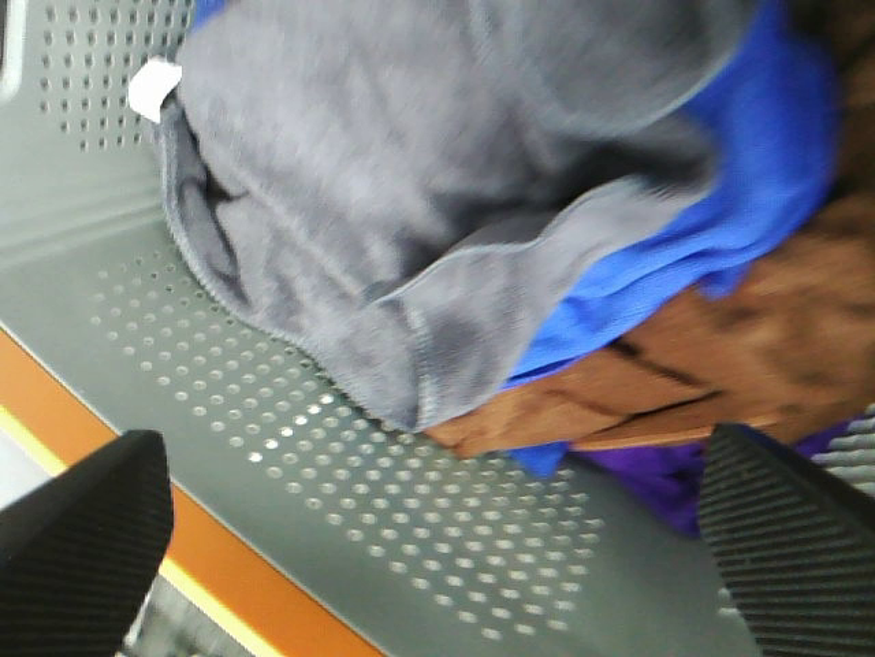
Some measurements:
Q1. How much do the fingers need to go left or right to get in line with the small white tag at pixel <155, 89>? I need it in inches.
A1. It's 4.8 inches to the left.

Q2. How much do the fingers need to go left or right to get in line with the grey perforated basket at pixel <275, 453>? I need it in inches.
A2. It's 2.5 inches to the left.

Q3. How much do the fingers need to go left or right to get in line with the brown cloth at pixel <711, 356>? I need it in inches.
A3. It's 4.1 inches to the right.

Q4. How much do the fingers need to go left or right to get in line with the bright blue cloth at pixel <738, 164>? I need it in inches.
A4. It's 4.1 inches to the right.

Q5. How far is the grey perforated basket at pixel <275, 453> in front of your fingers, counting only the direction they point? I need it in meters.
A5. That'd be 0.135 meters.

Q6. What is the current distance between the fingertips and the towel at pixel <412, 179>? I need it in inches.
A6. 6.4 inches away.

